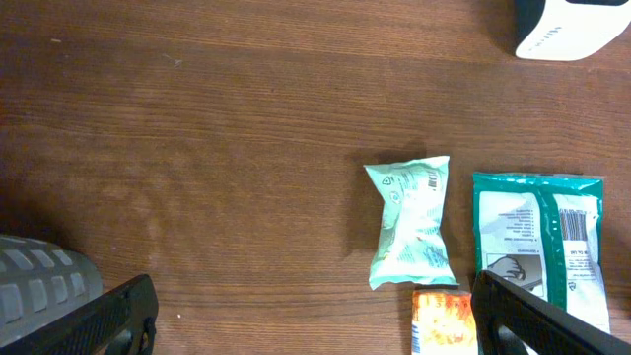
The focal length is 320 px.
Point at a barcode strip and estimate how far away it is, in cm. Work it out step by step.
Pixel: (573, 216)
Opposite edges: (572, 210), (574, 240)
Size in pixels = √((574 − 572)² + (240 − 210)²) = 30 px
Actual size ≈ 3.1 cm
Depth = focal length × actual size / size in pixels = 320 × 3.1 / 30 = 33.1 cm
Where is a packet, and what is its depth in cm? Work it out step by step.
Pixel: (410, 182)
Opposite edges: (404, 163), (413, 281)
Size in pixels = √((413 − 404)² + (281 − 163)²) = 118 px
Actual size ≈ 10.9 cm
Depth = focal length × actual size / size in pixels = 320 × 10.9 / 118 = 29.6 cm
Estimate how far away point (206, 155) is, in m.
0.326
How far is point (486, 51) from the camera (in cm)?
36.3
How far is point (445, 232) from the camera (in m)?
0.329
